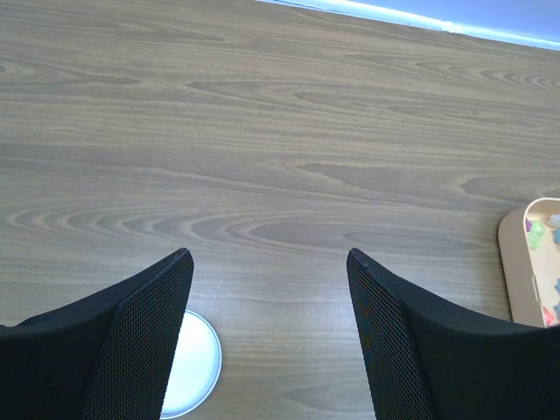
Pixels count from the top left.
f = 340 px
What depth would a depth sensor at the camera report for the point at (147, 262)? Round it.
0.31 m
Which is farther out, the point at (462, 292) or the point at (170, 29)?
The point at (170, 29)
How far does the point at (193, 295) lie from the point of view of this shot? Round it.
0.31 m
